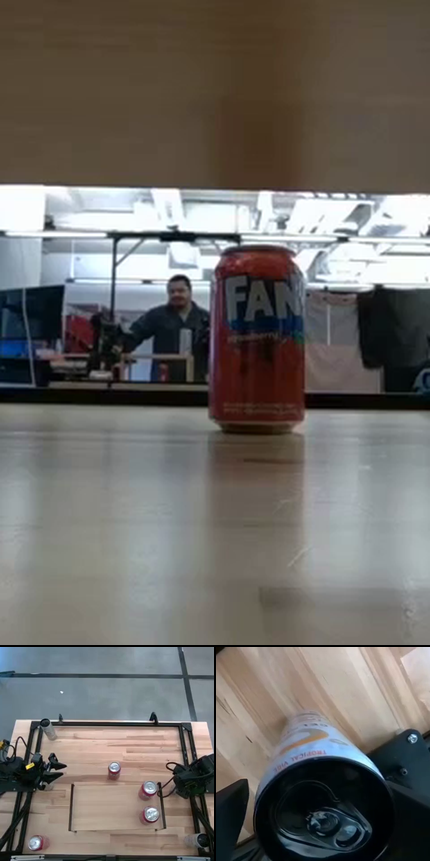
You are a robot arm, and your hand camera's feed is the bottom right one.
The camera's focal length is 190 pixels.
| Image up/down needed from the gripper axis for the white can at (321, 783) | up |
